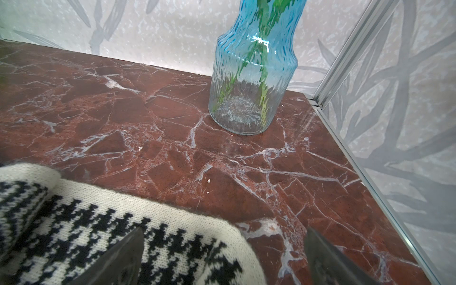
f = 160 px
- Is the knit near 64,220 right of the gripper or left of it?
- Left, that's it.
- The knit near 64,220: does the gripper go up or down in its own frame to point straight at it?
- You'd move down.
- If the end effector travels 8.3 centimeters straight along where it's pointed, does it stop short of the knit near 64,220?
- No.
